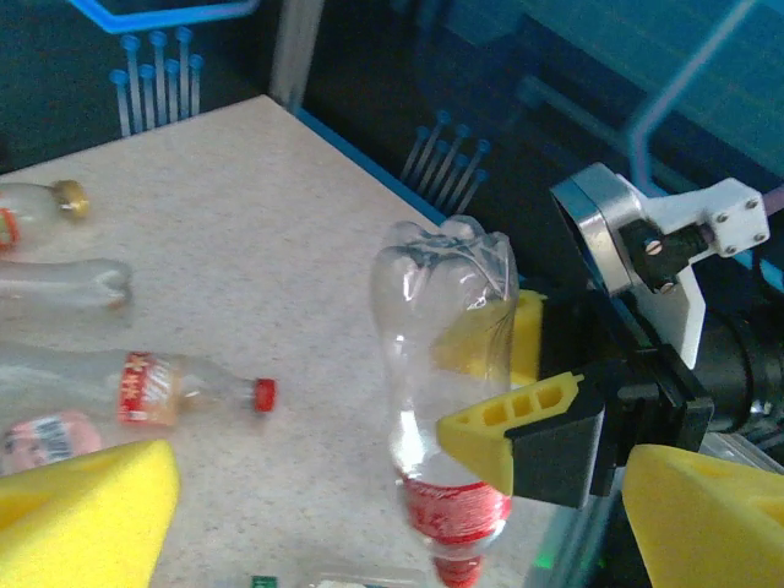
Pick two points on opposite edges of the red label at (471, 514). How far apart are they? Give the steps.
Physical size ≈ 5.2 cm
Opposite edges: (407, 509), (507, 517)
Size in pixels = √((507 − 407)² + (517 − 509)²) = 100 px
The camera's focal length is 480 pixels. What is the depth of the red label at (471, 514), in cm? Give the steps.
Depth = focal length × physical size ÷ size in pixels = 480 × 5.2 ÷ 100 = 25.0 cm
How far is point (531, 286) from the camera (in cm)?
25.0
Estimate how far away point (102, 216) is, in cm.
54.6
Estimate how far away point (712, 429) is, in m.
0.21
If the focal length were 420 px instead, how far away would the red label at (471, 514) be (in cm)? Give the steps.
Depth = focal length × physical size ÷ size in pixels = 420 × 5.2 ÷ 100 = 21.8 cm
